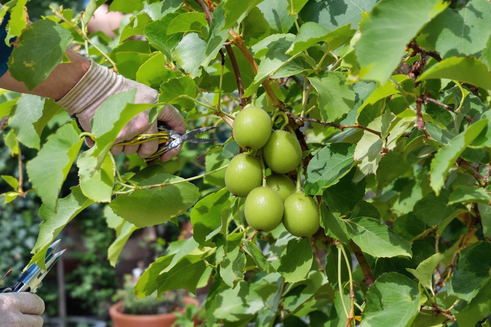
The green leaf seen at (156,201) lies at a distance from the ribbed cuff seen at (91,89) of about 19.5 cm.
The pruning shears seen at (168,139) lies at a distance from the kiwi fruit cluster seen at (277,184) of about 21.0 cm.
Lengthwise, the kiwi fruit cluster comes in at around 17.6 cm.
From the image, the width of the green leaf seen at (156,201) is estimated at 6.6 cm.
The real-world length of the green leaf seen at (156,201) comes to approximately 12.1 cm.
